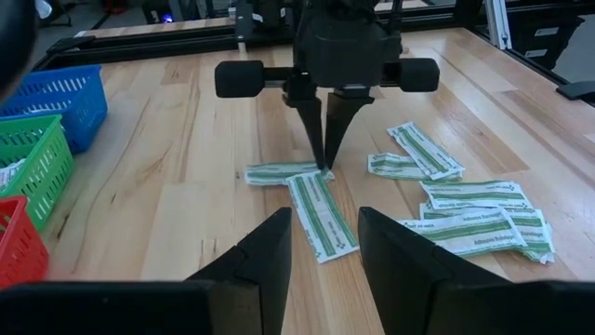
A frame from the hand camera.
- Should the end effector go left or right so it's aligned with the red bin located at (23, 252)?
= left
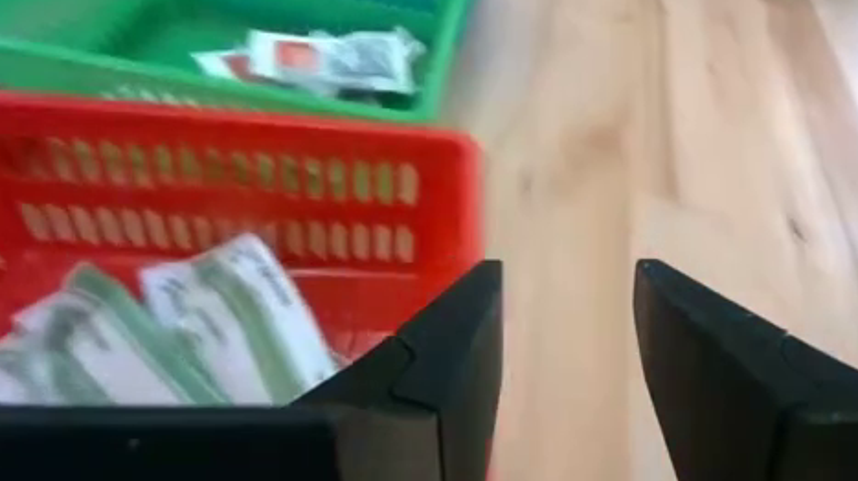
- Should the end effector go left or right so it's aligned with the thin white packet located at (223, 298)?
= left
